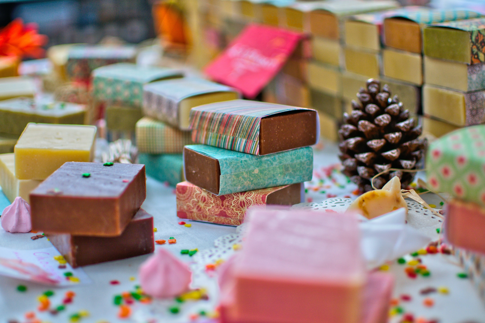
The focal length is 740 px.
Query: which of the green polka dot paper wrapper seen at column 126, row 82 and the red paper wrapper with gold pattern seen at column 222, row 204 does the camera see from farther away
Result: The green polka dot paper wrapper.
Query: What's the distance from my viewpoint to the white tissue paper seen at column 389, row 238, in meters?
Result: ~0.399 m.
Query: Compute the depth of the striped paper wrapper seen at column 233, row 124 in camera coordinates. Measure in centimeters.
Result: ~47.1 cm.
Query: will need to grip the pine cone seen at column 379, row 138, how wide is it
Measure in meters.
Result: ~0.056 m.
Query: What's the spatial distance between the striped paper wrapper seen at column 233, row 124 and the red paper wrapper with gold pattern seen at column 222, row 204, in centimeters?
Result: ~5.1 cm.
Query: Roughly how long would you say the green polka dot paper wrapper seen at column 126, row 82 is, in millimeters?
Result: ~75 mm.
